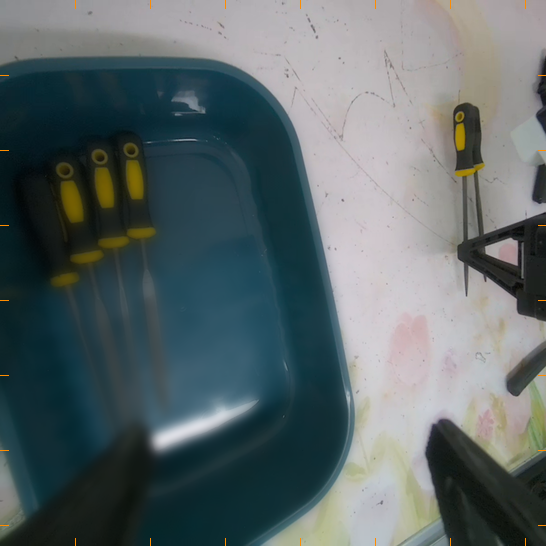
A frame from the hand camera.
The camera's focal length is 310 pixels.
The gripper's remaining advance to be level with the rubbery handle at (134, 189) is 5 in.
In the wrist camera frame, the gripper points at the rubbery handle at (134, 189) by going up.
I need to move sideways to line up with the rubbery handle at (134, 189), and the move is 4 in left.
